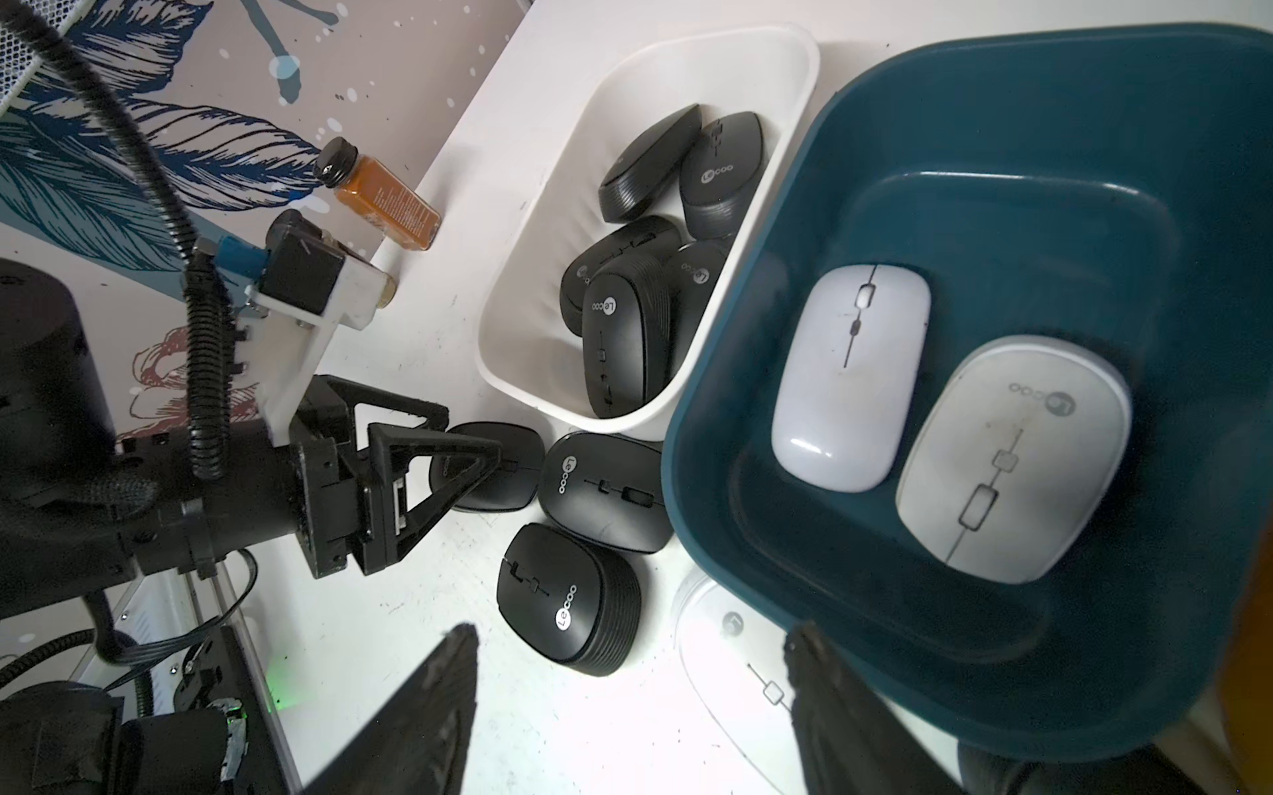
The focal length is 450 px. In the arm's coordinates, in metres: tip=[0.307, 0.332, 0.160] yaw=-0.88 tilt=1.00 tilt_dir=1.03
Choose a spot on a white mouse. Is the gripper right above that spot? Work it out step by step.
White mouse: pixel (730, 661)
Spot straight below the gripper: (760, 637)
Error right in the picture: about -0.014 m
Error up in the picture: about -0.009 m
Picture right, in the arm's axes = (cos(yaw), sin(yaw)) = (cos(-0.88), sin(-0.88)) = (0.637, -0.771)
Picture up, in the arm's axes = (-sin(yaw), cos(yaw)) = (0.771, 0.637)
Move = error right * picture right + error up * picture up = -0.014 * (0.637, -0.771) + (-0.009) * (0.771, 0.637) = (-0.016, 0.005) m
Goal = tip + move = (0.307, 0.332) + (-0.016, 0.005) = (0.291, 0.337) m
Distance to move = sqrt((-0.016)^2 + 0.005^2) = 0.017 m
Lined up (within 0.02 m)? 0.017 < 0.02, so yes
